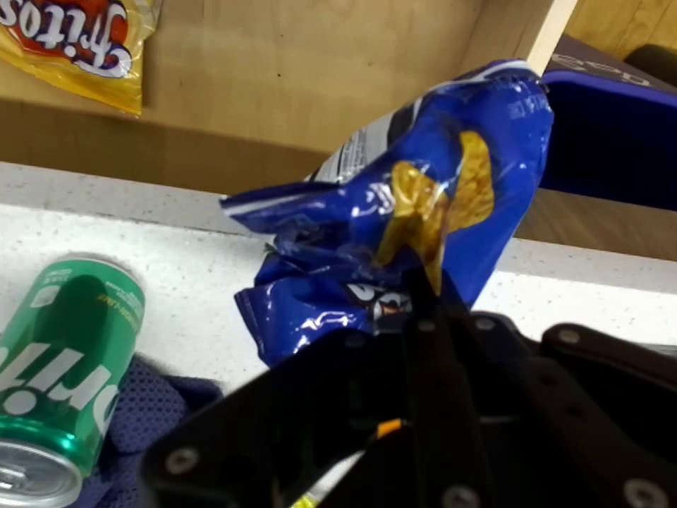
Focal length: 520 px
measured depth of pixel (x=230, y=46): 0.342 m
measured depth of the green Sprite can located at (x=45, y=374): 0.210 m
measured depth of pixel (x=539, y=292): 0.312 m
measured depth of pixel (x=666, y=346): 0.357 m
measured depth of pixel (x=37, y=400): 0.201 m
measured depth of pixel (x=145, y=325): 0.302 m
